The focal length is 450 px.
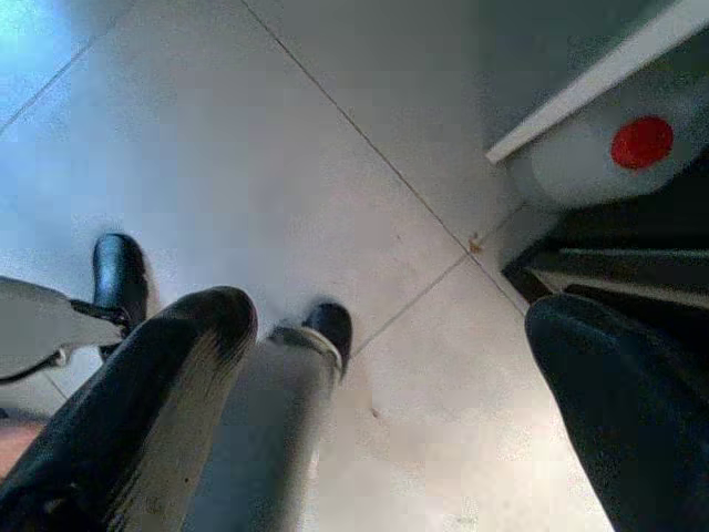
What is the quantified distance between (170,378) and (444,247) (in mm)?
582

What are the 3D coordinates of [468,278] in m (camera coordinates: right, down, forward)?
(0.156, 0.022, 0.625)

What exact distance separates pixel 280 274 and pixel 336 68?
29.6cm

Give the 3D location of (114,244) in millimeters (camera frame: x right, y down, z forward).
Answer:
(-341, -26, 633)

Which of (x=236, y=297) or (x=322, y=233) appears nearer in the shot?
(x=236, y=297)

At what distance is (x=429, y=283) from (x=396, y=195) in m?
0.13

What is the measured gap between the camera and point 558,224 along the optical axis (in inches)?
23.46

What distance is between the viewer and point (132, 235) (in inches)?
25.38

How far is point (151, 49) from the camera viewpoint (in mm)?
626

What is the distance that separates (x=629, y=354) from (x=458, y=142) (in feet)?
1.92

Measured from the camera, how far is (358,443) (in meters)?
0.65

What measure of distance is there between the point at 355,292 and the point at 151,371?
0.57m

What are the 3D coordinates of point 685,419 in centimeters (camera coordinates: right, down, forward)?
(4.4, 2.1, 6.0)

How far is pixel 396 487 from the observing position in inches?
25.52

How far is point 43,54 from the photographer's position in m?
0.64

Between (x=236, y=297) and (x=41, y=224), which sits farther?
(x=41, y=224)

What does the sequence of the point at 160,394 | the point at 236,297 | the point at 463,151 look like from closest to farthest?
the point at 160,394
the point at 236,297
the point at 463,151

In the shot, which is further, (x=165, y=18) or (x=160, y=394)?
(x=165, y=18)

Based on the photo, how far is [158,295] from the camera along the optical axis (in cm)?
64.8

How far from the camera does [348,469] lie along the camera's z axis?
2.134ft

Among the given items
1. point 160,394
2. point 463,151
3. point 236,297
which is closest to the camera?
point 160,394

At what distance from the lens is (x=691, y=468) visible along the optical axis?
0.196 ft

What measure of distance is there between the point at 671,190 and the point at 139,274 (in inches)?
25.25
